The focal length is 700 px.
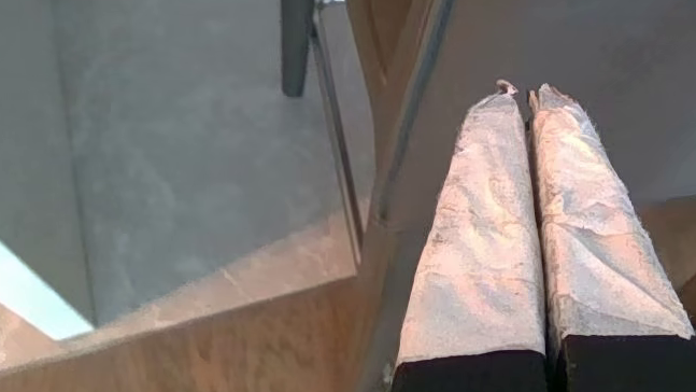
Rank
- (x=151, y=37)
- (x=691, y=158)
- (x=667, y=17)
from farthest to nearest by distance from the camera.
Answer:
(x=151, y=37) > (x=691, y=158) > (x=667, y=17)

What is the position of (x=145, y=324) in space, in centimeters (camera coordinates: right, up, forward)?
(-21.9, -14.1, 83.7)

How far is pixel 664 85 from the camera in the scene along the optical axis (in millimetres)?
217

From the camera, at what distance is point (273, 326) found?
0.844m

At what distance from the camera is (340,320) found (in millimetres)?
850

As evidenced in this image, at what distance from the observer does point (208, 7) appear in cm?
101.5

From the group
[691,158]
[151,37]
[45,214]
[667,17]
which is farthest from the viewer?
[151,37]

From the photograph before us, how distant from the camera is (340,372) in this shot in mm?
828

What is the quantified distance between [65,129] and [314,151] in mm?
295

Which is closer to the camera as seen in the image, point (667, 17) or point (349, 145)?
point (667, 17)

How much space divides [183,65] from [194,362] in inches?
15.39

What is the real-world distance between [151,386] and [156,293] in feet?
0.334

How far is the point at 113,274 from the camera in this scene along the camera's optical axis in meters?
0.858

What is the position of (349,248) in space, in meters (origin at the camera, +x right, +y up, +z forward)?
(0.004, -0.063, 0.885)

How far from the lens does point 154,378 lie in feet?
2.676

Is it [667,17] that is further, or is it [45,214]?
[45,214]

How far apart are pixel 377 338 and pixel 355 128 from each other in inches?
19.10

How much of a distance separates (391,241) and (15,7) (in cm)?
60.5

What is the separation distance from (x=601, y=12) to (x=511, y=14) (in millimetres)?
24

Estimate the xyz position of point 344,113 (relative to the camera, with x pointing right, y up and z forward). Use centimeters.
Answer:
(-0.2, 11.1, 95.5)

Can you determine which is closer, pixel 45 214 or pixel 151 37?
pixel 45 214

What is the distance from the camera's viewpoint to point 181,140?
3.055 ft

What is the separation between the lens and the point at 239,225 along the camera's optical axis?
89.0cm
